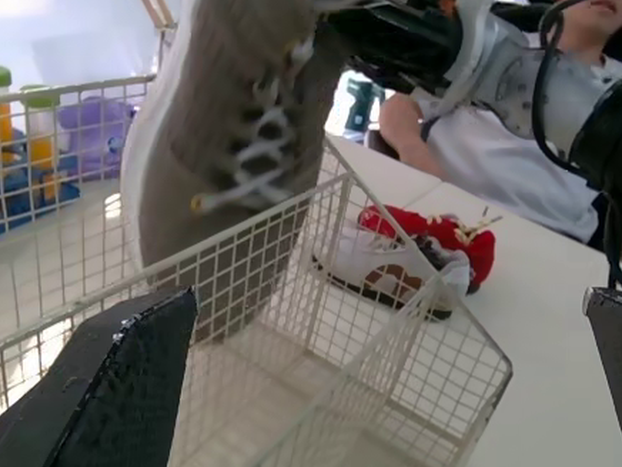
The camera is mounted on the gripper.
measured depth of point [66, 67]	81 cm
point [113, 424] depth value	7 cm
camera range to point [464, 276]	53 cm
